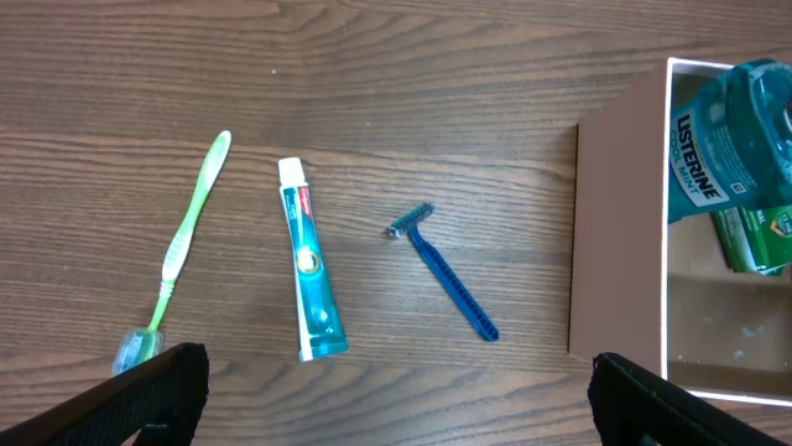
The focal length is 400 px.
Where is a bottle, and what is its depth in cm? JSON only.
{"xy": [730, 138], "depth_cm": 20.7}
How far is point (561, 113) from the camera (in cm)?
32.9
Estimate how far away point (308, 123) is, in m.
0.314
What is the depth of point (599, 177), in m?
0.280
